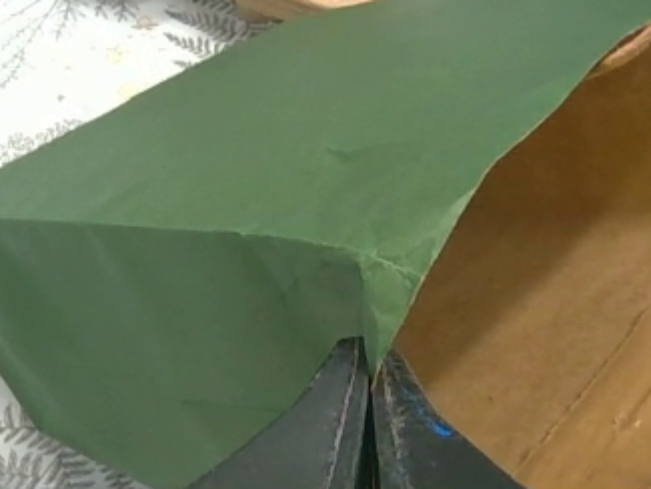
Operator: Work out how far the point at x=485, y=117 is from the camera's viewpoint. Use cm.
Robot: 15.4 centimeters.
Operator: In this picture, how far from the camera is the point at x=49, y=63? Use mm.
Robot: Close to 459 millimeters.
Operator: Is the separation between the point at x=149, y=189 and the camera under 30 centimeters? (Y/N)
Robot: Y.
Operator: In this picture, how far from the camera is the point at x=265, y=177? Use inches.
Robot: 6.5 inches or so.
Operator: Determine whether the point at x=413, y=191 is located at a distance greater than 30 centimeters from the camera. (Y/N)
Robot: N.
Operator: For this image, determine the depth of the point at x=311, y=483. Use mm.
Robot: The camera is 80 millimeters from the point at x=311, y=483.
